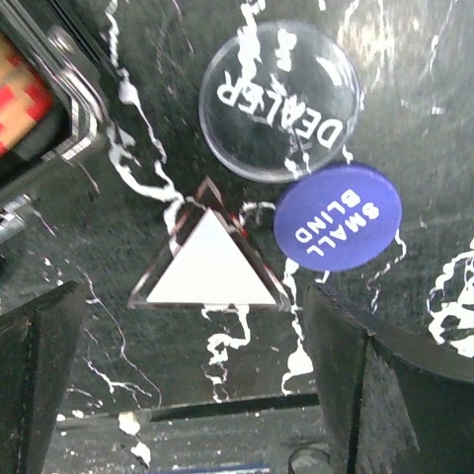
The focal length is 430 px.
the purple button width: 0.046 m
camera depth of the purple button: 0.157 m
